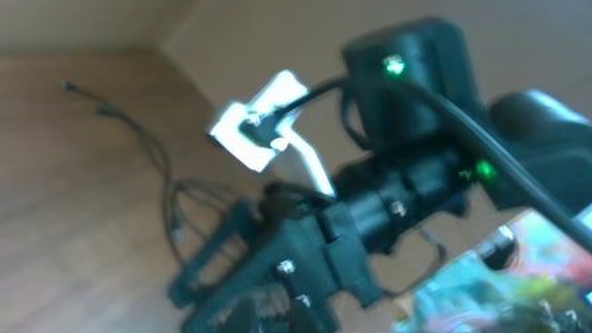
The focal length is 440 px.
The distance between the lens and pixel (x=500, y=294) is 245.9 centimetres.
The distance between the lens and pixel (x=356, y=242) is 23.0 centimetres.
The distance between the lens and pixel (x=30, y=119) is 55.3 centimetres.
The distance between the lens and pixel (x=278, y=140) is 24.4 centimetres.
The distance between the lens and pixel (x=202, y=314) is 21.7 centimetres.
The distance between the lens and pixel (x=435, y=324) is 258.4 centimetres.
